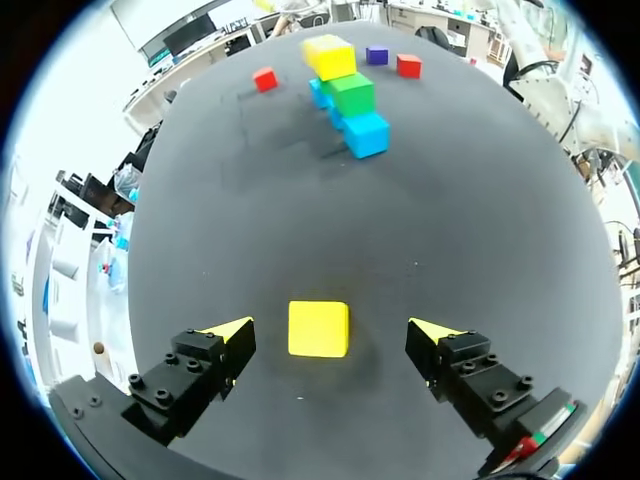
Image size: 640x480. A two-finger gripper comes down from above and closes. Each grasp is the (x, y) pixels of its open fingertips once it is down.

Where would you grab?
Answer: [[285, 325], [367, 327]]

